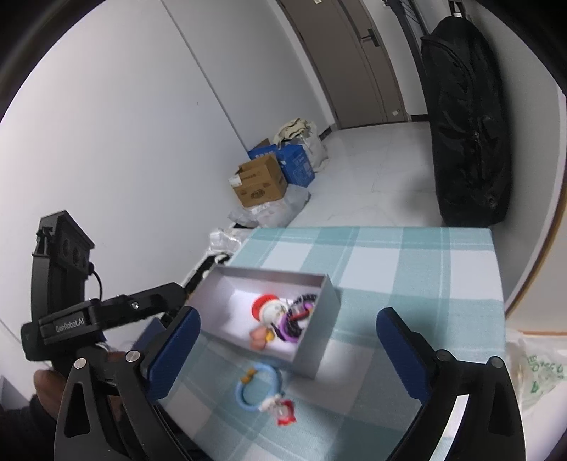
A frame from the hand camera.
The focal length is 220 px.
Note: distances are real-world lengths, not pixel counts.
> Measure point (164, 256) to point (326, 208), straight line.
About 90.5 cm.
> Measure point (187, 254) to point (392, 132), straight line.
About 195.0 cm.
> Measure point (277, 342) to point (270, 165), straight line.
About 104.6 cm.
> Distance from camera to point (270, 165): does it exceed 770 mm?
Yes.
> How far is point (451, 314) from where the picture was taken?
About 17.7 cm.
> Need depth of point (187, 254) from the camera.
About 109.2 cm.
